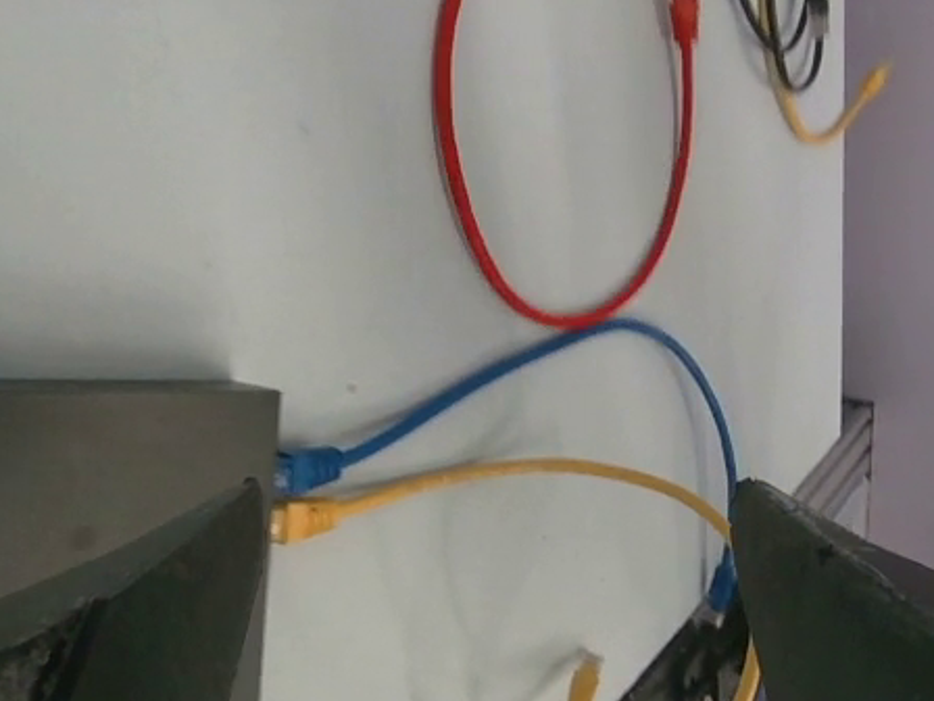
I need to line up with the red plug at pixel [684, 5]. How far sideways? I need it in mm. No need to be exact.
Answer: right: 96
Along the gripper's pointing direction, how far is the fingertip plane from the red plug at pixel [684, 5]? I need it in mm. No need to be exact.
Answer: 336
